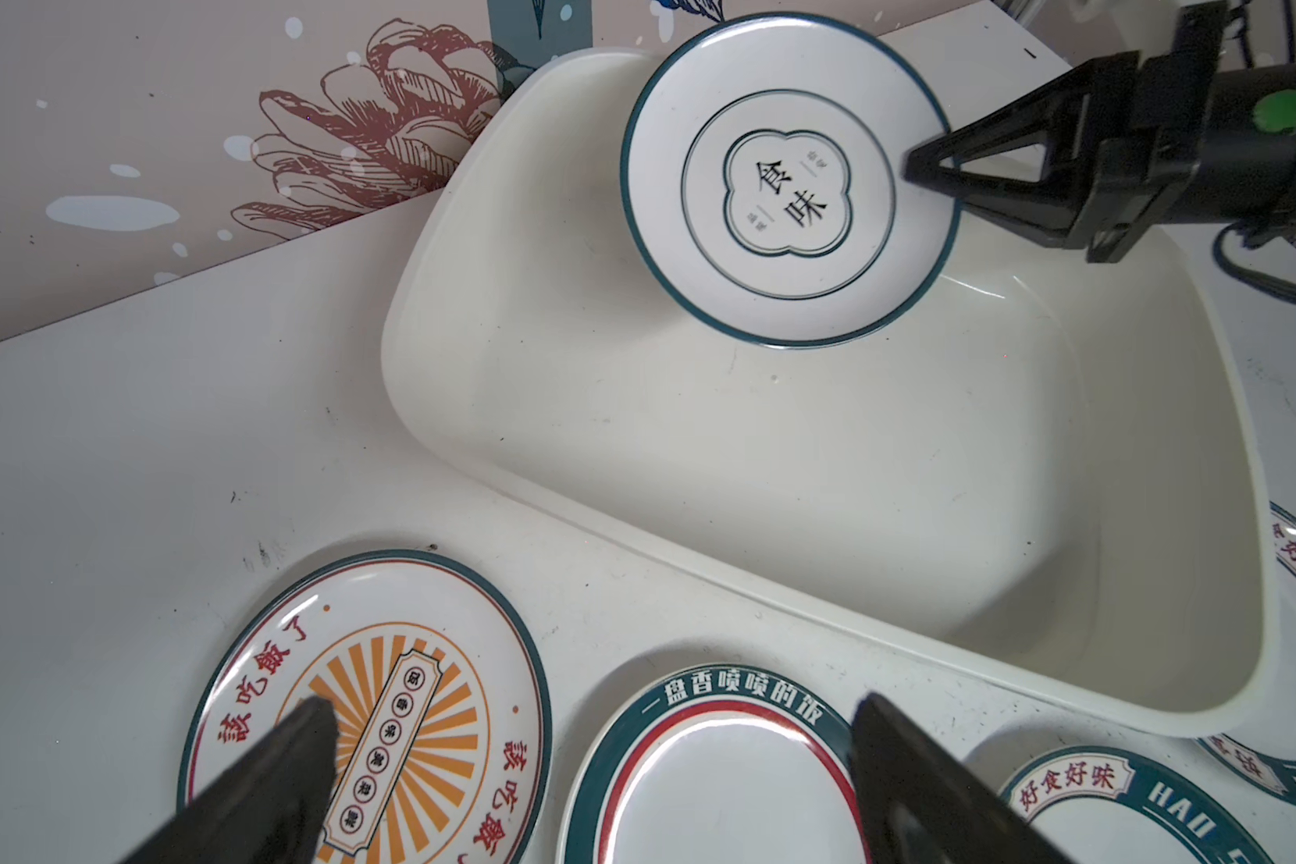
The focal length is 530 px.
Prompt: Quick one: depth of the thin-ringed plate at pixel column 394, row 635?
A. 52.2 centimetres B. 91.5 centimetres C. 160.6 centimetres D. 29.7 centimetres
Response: D

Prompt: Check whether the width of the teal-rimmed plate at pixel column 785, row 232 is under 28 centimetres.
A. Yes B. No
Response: A

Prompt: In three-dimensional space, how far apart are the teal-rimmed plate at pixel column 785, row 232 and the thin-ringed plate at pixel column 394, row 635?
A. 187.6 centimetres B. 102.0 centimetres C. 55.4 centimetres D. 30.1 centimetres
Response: D

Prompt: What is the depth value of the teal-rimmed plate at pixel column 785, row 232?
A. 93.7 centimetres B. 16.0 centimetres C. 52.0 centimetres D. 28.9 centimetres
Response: D

